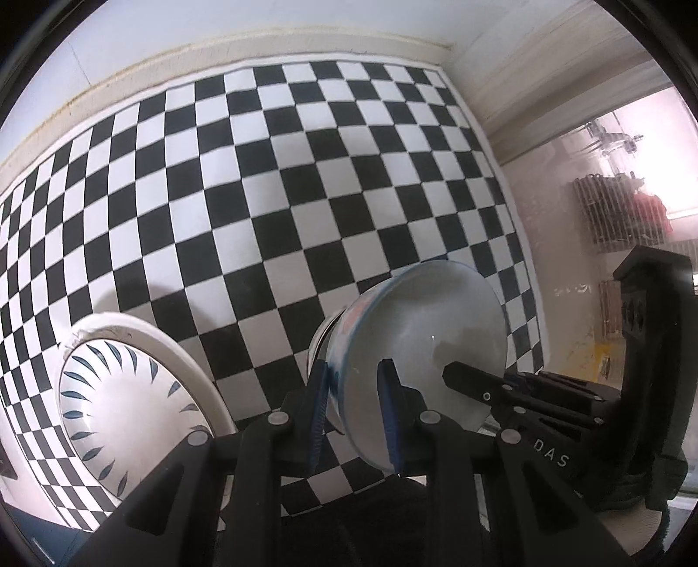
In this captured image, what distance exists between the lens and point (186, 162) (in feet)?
0.702

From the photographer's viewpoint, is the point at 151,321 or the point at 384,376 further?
the point at 151,321

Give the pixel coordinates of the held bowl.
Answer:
(428, 349)

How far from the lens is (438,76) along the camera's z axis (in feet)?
1.105

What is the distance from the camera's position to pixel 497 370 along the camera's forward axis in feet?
0.504

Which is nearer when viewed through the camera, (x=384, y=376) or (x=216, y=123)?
(x=384, y=376)

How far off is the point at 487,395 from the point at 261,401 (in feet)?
0.623

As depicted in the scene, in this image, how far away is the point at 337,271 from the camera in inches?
10.09

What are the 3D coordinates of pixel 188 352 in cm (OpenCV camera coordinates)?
(-14.8, 4.9, 20.8)

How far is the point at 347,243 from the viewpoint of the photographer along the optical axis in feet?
0.857

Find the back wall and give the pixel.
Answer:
(217, 26)

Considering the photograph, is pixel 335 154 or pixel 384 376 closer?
pixel 384 376

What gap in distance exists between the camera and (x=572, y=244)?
38.4 centimetres

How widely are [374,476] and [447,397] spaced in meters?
0.172

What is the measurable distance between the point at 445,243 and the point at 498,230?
0.110m

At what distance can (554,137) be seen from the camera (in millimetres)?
329

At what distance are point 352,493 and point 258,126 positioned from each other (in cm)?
42.5

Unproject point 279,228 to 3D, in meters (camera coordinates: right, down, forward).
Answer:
(-0.069, -0.066, 0.242)

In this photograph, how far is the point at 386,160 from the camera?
0.283 m
